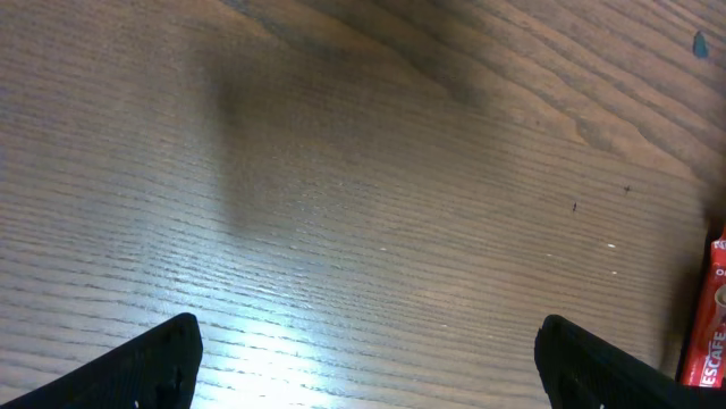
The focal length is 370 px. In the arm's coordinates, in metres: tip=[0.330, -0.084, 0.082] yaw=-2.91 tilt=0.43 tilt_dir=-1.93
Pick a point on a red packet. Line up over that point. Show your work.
Red packet: at (705, 365)
Where the gripper would land: (318, 252)
Offset right in the picture ≈ 0.250 m
Offset up in the picture ≈ -0.084 m
Picture right, in the arm's axes = (cos(yaw), sin(yaw)) = (cos(-2.91), sin(-2.91)) = (-0.973, -0.230)
Picture up, in the arm's axes = (-sin(yaw), cos(yaw)) = (0.230, -0.973)
Move = offset right · picture right + offset up · picture up = 0.250 · (-0.973, -0.230) + (-0.084) · (0.230, -0.973) = (-0.263, 0.024) m
Target = tip + move = (0.330, -0.084) + (-0.263, 0.024) = (0.067, -0.060) m
Length of the move = √((-0.263)² + 0.024²) = 0.264 m
Lined up already (within 0.02 m)? 0.264 ≥ 0.02, so no
